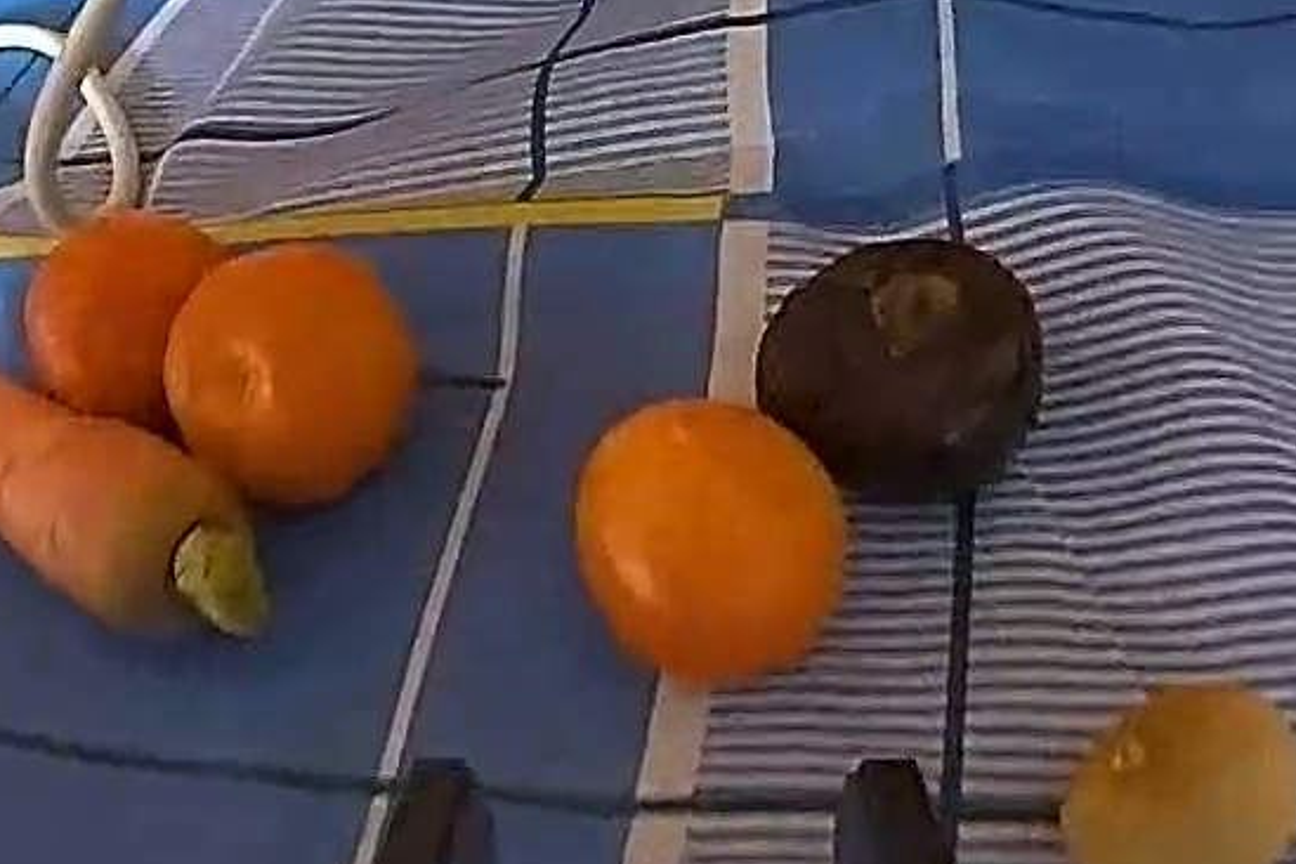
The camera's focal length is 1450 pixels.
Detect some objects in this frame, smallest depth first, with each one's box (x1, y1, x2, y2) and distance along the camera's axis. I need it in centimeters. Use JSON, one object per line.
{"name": "orange fruit", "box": [574, 399, 847, 685], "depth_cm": 18.0}
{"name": "dark purple round fruit", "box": [755, 238, 1043, 500], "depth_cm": 19.5}
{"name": "orange fruit", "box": [165, 241, 415, 508], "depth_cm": 21.2}
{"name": "orange fruit", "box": [21, 208, 222, 432], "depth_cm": 23.1}

